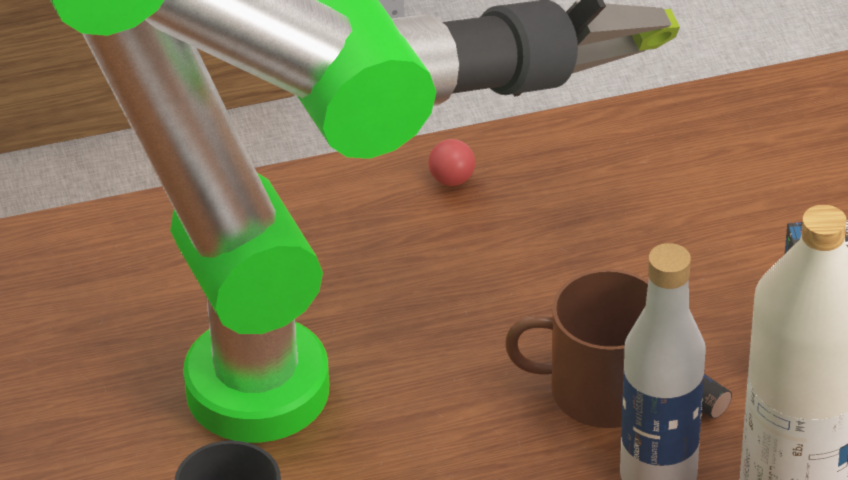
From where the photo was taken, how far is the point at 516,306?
2440 mm

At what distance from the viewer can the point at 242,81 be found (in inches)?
152.15

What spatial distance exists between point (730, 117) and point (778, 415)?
0.518 meters

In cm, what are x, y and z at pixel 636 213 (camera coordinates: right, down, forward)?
(18.0, -2.2, 251.8)

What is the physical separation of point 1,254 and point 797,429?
72.8cm

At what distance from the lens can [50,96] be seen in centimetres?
379.5

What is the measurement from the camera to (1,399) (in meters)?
2.376

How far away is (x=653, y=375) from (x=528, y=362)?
184mm

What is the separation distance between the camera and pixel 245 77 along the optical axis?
3.861 meters

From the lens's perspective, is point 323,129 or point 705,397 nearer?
point 323,129

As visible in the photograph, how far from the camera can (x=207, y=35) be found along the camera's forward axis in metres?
2.043

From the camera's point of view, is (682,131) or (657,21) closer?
(657,21)

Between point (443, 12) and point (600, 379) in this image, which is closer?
point (600, 379)

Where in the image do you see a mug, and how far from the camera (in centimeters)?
[574, 336], 237.9 centimeters

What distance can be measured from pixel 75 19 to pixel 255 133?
187.3 centimetres

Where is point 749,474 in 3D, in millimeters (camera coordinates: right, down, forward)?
(242, 174, 2212)

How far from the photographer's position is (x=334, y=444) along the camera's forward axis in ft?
7.658

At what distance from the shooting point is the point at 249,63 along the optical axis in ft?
6.785
